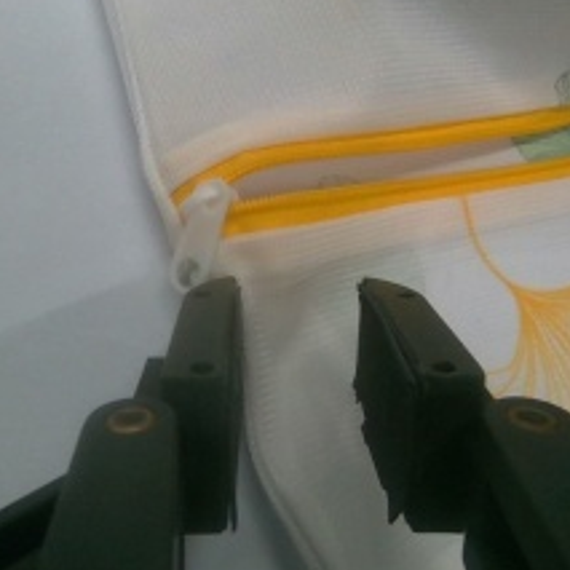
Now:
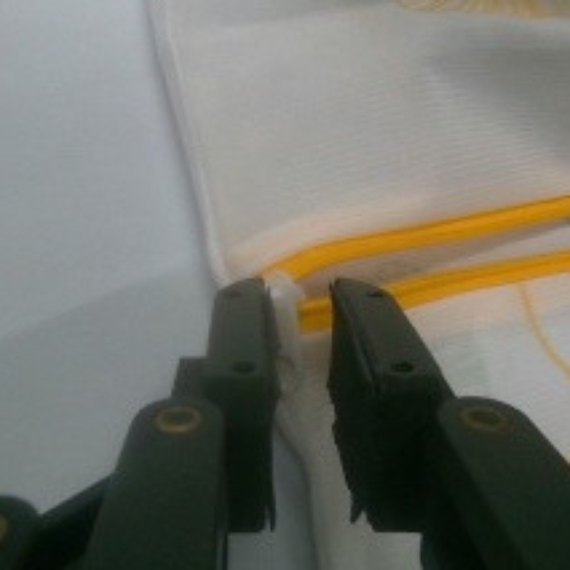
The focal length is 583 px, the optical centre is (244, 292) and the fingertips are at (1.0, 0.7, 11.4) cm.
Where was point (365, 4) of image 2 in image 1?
out of view
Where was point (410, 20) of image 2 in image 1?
out of view
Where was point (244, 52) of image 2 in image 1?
out of view
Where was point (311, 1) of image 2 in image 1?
out of view
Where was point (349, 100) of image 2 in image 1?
[293, 8]
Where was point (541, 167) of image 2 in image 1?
[484, 82]
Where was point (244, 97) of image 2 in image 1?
[185, 5]
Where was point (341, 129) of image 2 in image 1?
[284, 38]
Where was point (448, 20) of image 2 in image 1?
out of view
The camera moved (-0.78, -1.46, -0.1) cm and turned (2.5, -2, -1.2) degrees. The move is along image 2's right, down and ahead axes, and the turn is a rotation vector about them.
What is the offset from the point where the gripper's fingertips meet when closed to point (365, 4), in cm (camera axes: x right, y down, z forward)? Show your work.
In image 1: out of view, so can't triangulate
Depth: about 14.3 cm
Right of the camera = (x - centre x) * depth / focal length = (365 - 244) * 14.3 / 583 = 3.0 cm
Down from the camera = (y - centre y) * depth / focal length = (4 - 292) * 14.3 / 583 = -7.1 cm
Offset = (right, down, depth) - fingertips = (3.0, -7.1, 14.3) - (1.0, 0.7, 11.4) = (2.0, -7.8, 2.9) cm
Would the fingertips close on that exact spot? no
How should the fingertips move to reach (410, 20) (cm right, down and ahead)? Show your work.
In image 1: out of view, so can't triangulate
Depth: about 14.1 cm
Right of the camera = (x - centre x) * depth / focal length = (410 - 244) * 14.1 / 583 = 4.0 cm
Down from the camera = (y - centre y) * depth / focal length = (20 - 292) * 14.1 / 583 = -6.6 cm
Offset = (right, down, depth) - fingertips = (4.0, -6.6, 14.1) - (1.0, 0.7, 11.4) = (3.0, -7.3, 2.7) cm
Would the fingertips close on that exact spot? no
